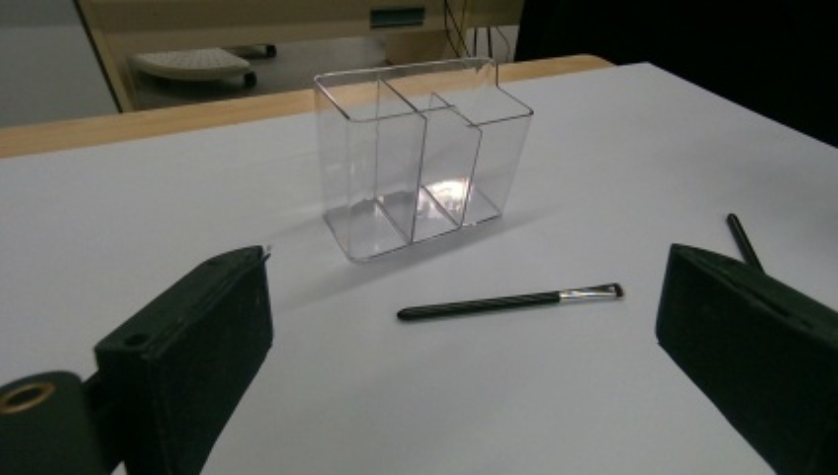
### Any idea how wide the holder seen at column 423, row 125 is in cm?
13.0 centimetres

